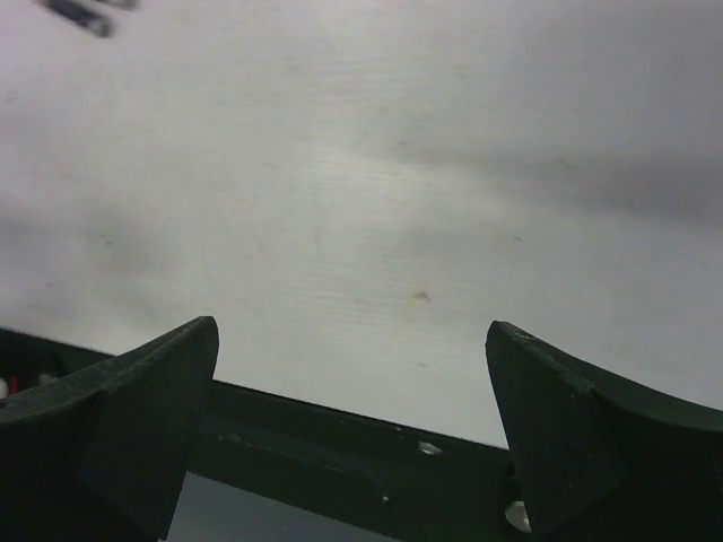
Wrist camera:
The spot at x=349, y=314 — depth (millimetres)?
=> 274
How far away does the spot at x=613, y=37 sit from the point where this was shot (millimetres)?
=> 164
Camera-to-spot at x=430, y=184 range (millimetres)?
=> 216
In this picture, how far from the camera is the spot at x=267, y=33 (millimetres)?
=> 208
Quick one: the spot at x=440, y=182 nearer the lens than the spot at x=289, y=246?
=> Yes
